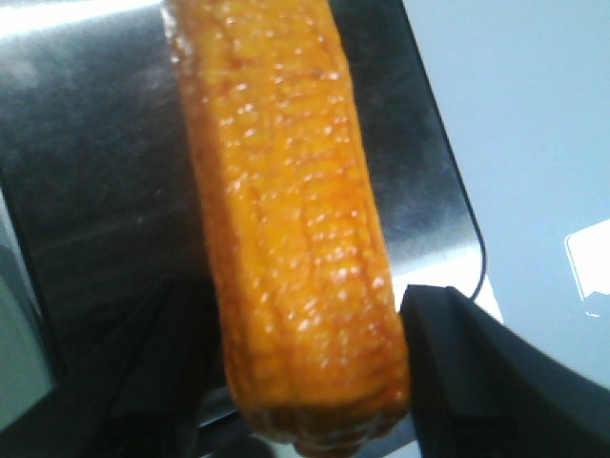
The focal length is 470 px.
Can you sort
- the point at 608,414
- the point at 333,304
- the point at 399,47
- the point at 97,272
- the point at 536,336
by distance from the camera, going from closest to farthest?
1. the point at 608,414
2. the point at 333,304
3. the point at 97,272
4. the point at 399,47
5. the point at 536,336

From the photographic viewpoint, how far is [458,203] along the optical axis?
0.162m

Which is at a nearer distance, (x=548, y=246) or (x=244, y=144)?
(x=244, y=144)

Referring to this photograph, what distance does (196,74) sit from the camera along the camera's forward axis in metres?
0.105

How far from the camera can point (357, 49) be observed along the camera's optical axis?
156 millimetres

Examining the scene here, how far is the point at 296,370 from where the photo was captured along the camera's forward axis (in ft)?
0.289

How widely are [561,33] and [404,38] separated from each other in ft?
0.383

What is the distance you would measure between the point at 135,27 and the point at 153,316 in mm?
87

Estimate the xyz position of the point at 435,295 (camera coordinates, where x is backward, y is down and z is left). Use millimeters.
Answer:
(-105, 20, -29)

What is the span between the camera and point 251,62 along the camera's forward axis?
10.4 cm

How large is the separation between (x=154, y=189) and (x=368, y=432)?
0.278ft

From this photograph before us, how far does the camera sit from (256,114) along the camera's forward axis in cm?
10.2

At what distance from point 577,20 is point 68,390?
264 mm

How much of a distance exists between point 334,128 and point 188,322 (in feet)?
0.170

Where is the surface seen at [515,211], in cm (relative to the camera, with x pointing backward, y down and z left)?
(-21.3, 0.2, -9.5)

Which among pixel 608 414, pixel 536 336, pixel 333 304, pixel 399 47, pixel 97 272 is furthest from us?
pixel 536 336

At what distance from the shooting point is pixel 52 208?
0.126 meters

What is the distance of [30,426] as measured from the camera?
0.222 feet

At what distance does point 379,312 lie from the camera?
0.313ft

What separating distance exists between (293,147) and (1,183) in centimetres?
8.0

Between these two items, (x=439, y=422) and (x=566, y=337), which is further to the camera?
(x=566, y=337)

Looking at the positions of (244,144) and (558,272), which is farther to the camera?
(558,272)

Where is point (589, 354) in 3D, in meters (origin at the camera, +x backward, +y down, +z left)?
(-0.217, 0.067, -0.131)
